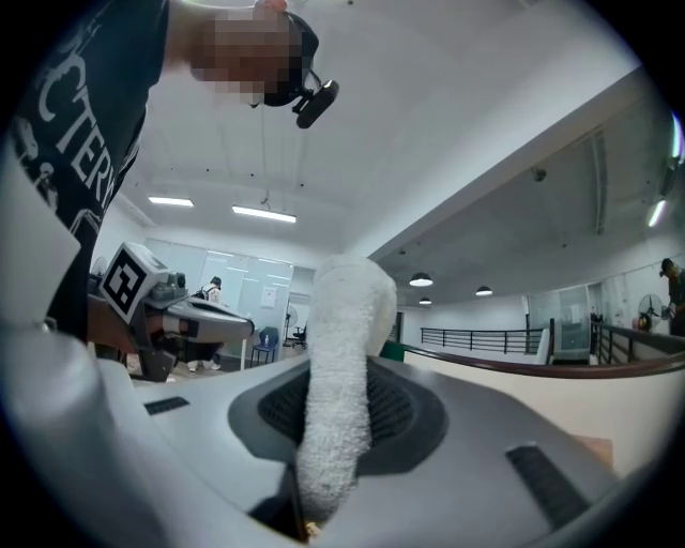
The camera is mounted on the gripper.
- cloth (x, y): (336, 363)
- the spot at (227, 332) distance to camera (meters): 0.16
